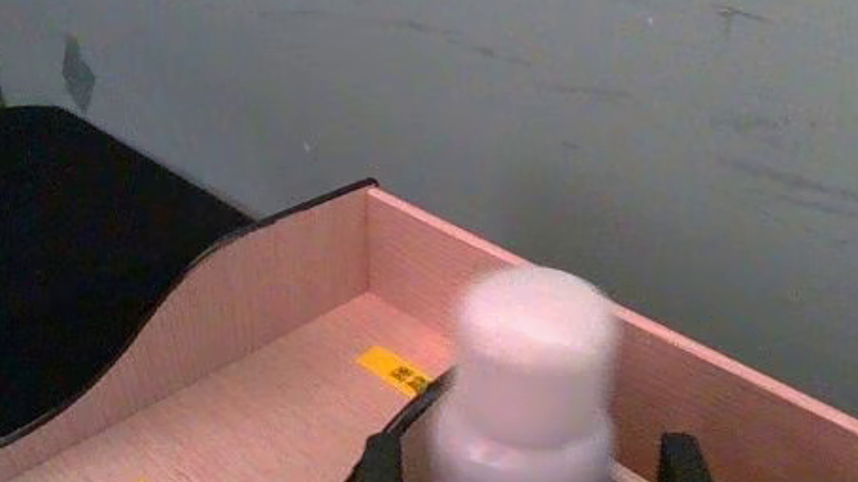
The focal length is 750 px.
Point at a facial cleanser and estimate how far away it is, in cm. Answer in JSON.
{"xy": [520, 471], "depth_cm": 16.2}
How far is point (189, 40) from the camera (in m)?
0.550
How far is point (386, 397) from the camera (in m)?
0.289
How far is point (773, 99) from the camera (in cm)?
29.1
